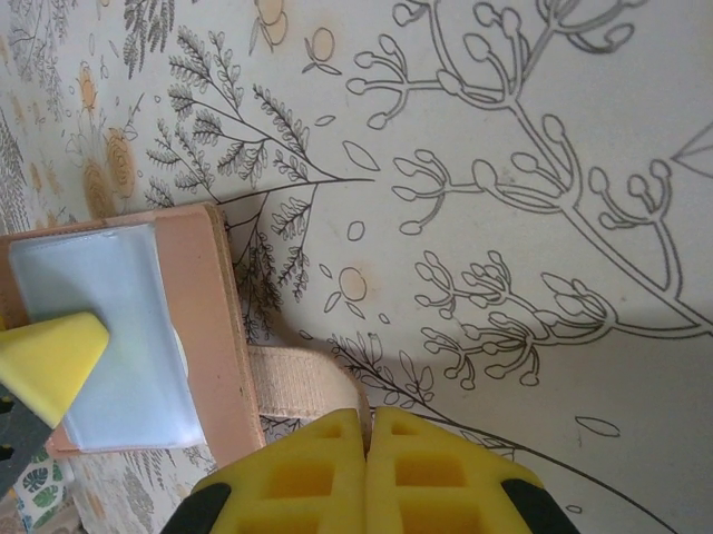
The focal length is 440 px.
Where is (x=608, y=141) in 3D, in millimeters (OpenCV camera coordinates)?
(36, -18, 63)

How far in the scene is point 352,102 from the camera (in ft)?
0.306

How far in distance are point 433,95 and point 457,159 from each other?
0.013m

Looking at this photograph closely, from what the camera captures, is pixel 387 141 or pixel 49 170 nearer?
pixel 387 141

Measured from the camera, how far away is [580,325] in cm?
7.2

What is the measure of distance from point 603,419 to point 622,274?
26 millimetres

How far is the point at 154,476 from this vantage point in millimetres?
278

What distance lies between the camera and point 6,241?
0.584ft

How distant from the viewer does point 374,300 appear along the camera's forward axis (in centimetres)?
10.4

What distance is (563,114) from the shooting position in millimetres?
66

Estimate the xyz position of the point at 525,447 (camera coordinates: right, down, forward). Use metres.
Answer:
(0.033, 0.036, 0.086)

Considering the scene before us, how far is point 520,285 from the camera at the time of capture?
78mm

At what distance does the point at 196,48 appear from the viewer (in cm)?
12.7

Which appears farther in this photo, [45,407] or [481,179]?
[45,407]

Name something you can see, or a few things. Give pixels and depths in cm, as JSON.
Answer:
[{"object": "single card", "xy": [136, 295], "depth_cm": 16.6}]

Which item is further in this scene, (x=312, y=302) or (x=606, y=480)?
(x=312, y=302)

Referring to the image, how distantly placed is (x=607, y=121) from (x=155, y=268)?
0.490 feet

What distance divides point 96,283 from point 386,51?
0.481ft
